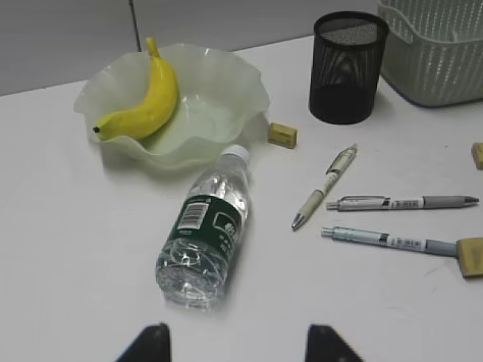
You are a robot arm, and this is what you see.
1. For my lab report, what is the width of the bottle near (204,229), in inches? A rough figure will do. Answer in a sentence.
A gripper closing on the bottle near (204,229) needs an opening of about 2in.
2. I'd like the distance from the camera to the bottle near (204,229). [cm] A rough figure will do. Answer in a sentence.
In camera coordinates, the bottle near (204,229) has a depth of 42cm.
